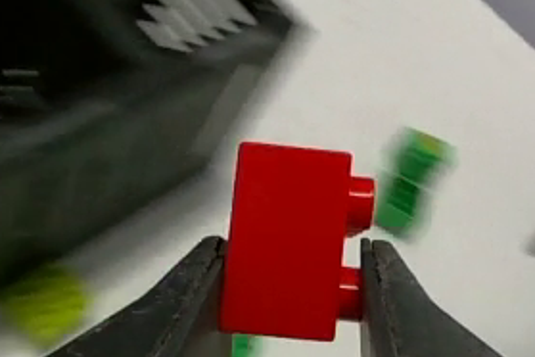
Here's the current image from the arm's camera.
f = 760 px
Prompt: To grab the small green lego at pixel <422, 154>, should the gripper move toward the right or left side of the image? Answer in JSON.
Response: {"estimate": "right"}

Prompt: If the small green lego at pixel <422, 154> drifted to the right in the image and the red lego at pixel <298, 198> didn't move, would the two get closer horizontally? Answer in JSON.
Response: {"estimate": "no"}

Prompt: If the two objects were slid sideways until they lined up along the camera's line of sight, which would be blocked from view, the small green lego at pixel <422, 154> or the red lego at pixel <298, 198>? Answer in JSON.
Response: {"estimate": "the small green lego"}

